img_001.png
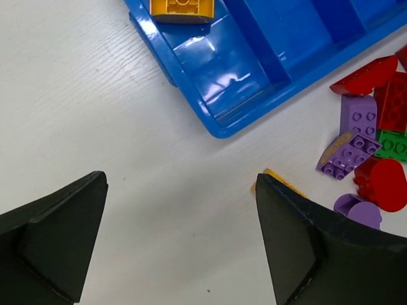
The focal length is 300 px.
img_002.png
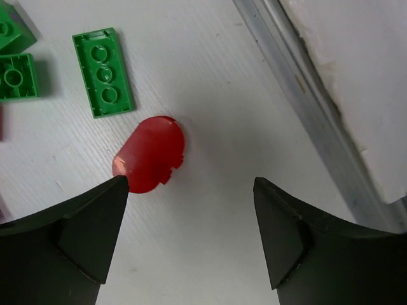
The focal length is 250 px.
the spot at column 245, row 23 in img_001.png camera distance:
299 millimetres
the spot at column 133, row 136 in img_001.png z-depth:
339 millimetres
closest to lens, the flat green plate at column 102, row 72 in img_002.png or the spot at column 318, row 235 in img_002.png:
the spot at column 318, row 235 in img_002.png
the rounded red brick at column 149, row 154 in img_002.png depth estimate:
184 millimetres
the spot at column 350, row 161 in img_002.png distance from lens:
226 millimetres
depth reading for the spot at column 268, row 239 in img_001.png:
128 millimetres
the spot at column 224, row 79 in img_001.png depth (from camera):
334 millimetres
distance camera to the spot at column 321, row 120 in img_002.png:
218 millimetres
